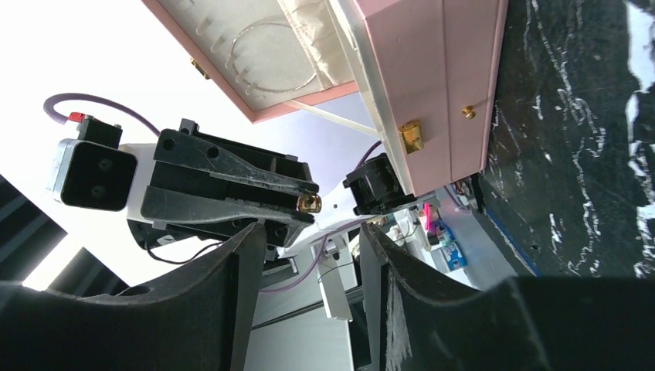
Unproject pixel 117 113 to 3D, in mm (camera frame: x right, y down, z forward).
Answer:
(-454, -163, 713)

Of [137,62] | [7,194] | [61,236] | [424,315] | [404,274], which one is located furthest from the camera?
[61,236]

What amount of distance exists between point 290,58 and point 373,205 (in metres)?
0.229

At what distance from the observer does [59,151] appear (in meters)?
0.211

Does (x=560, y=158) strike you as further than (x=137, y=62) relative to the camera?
No

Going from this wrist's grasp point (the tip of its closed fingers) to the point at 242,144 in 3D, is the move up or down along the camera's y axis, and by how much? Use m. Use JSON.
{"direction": "up", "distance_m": 0.050}

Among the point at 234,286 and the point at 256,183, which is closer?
the point at 234,286

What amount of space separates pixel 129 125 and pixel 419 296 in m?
0.829

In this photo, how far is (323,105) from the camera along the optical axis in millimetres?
558

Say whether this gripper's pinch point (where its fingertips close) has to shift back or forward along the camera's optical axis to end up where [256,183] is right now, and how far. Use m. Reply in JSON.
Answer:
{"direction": "forward", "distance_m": 0.038}

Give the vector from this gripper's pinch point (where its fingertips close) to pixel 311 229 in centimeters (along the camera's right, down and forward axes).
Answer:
(-1.9, 4.7, 39.3)

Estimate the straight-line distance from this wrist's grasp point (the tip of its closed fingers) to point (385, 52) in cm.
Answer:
10.9

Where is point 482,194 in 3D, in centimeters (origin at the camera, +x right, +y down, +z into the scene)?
(19.6, 0.7, 42.3)

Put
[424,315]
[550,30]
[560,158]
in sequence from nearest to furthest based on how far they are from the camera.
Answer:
[424,315] → [550,30] → [560,158]

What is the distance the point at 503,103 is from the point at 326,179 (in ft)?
2.130

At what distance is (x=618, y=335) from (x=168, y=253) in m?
1.062

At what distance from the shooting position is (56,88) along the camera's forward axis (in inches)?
27.75

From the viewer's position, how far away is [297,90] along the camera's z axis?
0.461m

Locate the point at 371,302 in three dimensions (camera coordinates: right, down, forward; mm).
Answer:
(14, 37, 108)

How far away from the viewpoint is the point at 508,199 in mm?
320

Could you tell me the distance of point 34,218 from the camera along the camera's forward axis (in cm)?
207.2

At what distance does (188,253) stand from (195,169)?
0.836m

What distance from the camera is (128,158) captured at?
0.765 ft

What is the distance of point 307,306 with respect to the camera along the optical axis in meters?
3.282

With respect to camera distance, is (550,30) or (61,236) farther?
(61,236)

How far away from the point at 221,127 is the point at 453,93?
64.2cm

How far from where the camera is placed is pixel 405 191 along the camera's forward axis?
1.147 ft
